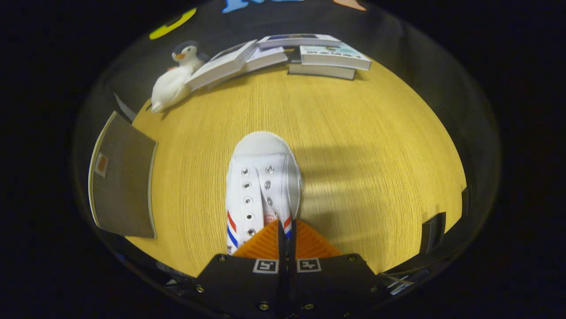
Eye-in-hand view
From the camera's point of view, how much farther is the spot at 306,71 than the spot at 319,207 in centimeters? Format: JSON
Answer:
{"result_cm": 10.6}
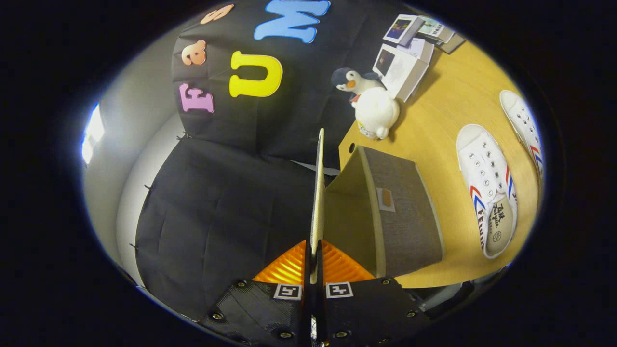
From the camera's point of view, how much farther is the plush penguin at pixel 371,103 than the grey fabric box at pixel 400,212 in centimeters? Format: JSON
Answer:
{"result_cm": 18.5}
